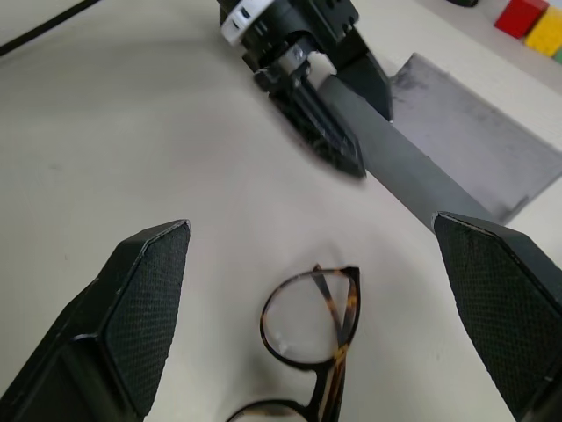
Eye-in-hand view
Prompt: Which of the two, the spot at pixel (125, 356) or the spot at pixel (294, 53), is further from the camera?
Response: The spot at pixel (294, 53)

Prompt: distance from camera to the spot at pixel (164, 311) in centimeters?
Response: Approximately 7.9 centimeters

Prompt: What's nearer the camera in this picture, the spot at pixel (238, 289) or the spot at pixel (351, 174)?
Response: The spot at pixel (238, 289)

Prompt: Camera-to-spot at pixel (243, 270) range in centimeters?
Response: Approximately 18.6 centimeters

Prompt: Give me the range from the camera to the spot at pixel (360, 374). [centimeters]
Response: Approximately 16.5 centimeters

